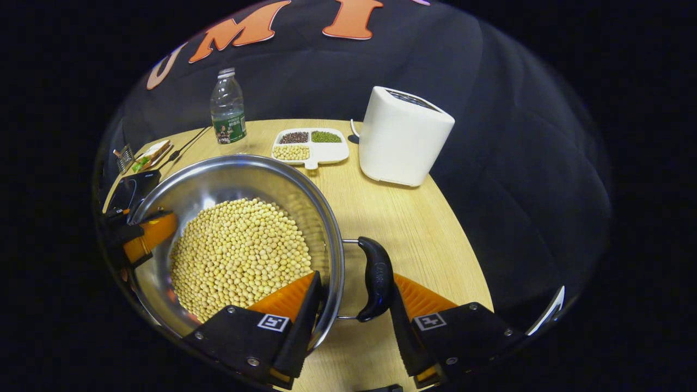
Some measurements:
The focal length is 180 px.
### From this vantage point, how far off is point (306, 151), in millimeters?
307 mm

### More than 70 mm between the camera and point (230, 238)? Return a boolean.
true

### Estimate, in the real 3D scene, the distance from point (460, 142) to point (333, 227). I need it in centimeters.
72.0 cm

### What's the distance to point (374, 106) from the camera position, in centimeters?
26.1 cm

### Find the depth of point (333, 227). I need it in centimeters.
13.6 cm

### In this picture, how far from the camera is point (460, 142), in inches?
23.0 in

